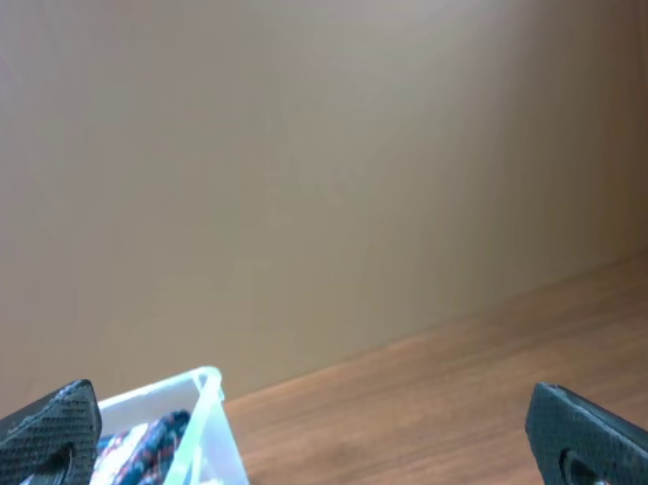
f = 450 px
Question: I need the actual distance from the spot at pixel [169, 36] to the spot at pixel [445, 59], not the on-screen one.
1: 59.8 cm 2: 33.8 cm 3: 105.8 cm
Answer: 2: 33.8 cm

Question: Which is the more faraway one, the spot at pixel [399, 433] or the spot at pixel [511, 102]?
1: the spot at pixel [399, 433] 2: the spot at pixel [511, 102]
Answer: 2: the spot at pixel [511, 102]

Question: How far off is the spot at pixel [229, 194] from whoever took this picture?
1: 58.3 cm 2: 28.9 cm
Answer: 1: 58.3 cm

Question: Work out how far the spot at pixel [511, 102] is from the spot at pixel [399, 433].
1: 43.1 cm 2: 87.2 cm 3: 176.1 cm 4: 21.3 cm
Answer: 1: 43.1 cm

